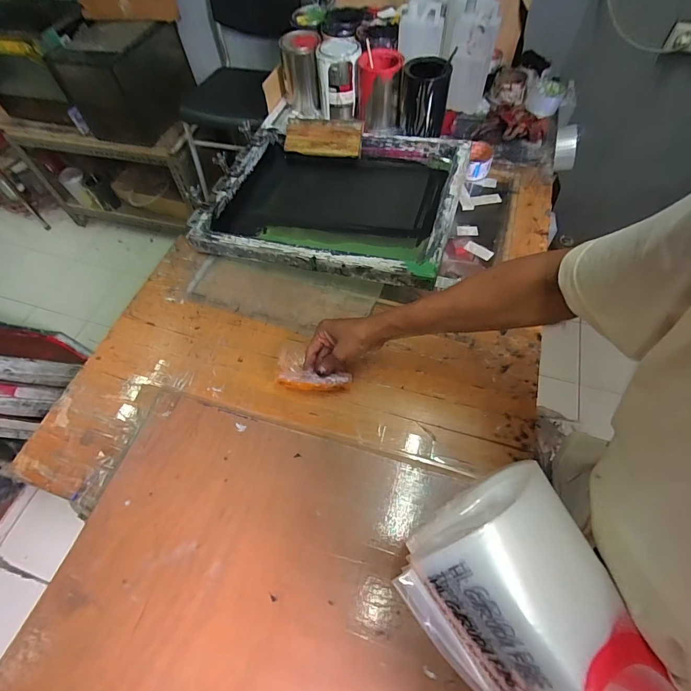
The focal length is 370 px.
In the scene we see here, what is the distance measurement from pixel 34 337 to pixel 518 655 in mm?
1728

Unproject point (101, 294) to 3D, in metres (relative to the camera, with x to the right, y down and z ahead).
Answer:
(-1.066, -0.223, 1.634)

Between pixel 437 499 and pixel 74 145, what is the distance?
1.711m

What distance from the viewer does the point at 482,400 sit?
1.906ft

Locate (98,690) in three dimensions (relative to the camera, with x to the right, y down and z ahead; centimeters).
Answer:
(-27.6, 38.5, 41.7)

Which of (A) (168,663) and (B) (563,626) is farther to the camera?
(A) (168,663)

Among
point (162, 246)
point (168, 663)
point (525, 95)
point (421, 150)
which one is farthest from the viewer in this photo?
point (162, 246)

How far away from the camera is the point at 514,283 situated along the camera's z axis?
0.424m

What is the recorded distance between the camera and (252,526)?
19.73 inches

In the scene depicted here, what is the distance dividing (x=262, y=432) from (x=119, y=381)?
269 mm

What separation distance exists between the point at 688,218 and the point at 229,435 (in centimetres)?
55.9

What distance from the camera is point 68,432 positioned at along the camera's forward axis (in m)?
0.584

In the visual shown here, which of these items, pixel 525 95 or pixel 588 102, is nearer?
pixel 525 95

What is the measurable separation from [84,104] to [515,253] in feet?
4.763

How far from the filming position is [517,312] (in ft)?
1.426

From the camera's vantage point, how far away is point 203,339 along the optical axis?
26.07 inches

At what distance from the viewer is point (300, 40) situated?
2.929ft

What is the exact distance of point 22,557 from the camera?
3.724 feet

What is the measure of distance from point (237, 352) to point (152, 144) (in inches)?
45.42

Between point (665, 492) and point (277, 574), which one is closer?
point (665, 492)

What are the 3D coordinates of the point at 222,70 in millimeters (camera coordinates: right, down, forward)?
(-433, -967, 1314)

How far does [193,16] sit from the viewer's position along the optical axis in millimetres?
1168

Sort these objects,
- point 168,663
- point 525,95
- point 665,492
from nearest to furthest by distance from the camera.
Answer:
point 665,492
point 168,663
point 525,95
